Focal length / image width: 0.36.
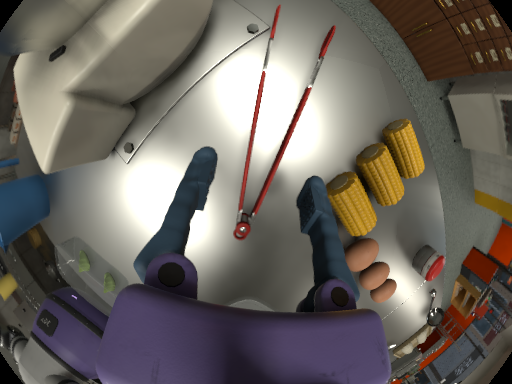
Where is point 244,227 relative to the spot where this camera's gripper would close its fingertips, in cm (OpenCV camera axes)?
(-1.5, 4.7, 5.1)

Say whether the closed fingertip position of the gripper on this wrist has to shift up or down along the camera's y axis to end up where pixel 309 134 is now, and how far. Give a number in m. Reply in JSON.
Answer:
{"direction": "up", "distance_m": 0.054}

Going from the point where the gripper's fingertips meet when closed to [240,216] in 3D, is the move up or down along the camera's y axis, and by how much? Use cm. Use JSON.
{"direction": "down", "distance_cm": 3.6}

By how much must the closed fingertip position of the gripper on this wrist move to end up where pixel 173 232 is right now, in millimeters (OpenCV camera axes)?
(-36, 26, -69)

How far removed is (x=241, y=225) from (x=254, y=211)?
20mm

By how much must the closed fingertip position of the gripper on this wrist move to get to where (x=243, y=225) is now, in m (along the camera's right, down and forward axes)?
(-0.016, 0.045, 0.049)

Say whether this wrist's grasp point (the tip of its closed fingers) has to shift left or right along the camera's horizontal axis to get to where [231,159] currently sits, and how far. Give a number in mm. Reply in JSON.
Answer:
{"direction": "left", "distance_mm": 30}

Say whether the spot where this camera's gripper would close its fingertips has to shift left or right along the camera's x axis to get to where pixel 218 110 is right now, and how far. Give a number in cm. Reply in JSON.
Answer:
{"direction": "left", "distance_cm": 4.3}

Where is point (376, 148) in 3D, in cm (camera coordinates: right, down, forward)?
(13.7, -4.9, 17.1)

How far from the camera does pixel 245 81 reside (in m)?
0.172

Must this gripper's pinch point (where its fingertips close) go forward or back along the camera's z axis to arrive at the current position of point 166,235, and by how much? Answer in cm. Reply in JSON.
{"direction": "back", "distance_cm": 7.1}

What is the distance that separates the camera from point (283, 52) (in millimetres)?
163

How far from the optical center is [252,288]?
248 mm

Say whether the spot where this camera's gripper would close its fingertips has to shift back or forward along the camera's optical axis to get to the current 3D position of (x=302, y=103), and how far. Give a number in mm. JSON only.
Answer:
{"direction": "forward", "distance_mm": 24}

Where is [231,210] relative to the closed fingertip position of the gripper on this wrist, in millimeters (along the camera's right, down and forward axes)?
(-32, 32, 76)

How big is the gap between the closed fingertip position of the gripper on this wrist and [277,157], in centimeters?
5.1

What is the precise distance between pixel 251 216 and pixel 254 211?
0.020 metres

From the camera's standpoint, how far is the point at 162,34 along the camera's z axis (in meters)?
0.089

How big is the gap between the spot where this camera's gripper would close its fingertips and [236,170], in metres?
0.069

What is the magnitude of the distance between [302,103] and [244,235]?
0.483 feet
